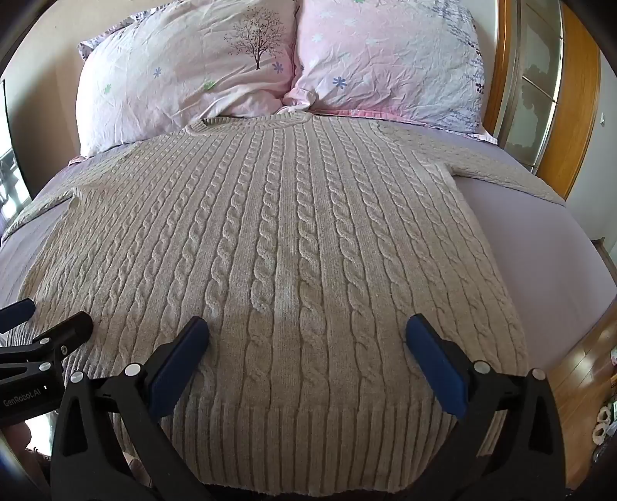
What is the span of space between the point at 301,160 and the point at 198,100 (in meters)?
0.27

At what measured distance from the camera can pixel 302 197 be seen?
6.97 inches

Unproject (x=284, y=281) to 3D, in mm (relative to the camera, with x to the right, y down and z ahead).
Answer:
(-14, 15, 123)

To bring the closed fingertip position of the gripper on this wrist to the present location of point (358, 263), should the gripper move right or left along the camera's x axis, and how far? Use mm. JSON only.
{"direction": "right", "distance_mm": 27}

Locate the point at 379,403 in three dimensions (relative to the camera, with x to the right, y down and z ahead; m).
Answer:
(0.029, 0.063, 0.080)

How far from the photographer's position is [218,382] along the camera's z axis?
86 mm

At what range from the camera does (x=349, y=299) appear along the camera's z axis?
11.6 centimetres

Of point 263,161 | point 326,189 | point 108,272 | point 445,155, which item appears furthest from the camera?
point 445,155

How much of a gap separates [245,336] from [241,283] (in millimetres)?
31

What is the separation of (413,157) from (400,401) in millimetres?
249

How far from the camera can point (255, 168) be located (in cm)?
21.5

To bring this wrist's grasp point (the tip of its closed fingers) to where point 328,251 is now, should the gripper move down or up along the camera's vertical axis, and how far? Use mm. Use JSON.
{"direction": "up", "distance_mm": 37}

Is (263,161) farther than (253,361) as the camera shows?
Yes

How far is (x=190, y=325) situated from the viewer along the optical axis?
90mm

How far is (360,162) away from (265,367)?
20.7 cm

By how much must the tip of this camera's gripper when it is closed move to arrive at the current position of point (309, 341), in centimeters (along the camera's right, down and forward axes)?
(-0.1, 0.3, -2.8)

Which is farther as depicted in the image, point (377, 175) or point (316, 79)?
point (316, 79)

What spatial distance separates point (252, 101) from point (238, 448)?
44.5 cm

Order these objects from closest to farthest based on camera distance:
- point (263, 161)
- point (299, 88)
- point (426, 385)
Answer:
point (426, 385) → point (263, 161) → point (299, 88)

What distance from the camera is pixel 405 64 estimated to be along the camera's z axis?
0.957 ft

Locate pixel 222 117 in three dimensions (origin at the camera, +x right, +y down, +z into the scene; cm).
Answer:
(-15.7, -24.2, 35.0)

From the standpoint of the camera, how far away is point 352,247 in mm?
141

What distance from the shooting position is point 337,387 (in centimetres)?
8.6

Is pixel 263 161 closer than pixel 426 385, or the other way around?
pixel 426 385

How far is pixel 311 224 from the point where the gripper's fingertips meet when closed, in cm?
6.1

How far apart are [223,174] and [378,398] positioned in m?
0.22

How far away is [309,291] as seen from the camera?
119mm
